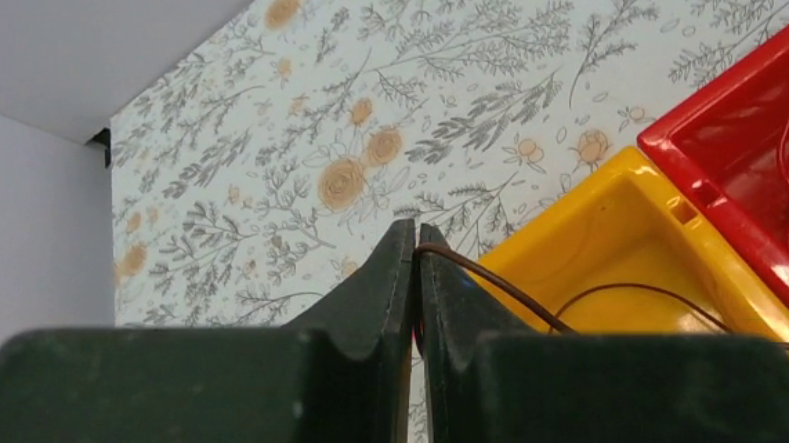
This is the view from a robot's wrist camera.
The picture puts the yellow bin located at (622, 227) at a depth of 24.5 centimetres.
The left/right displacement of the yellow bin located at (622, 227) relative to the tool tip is 9.1 centimetres to the right.
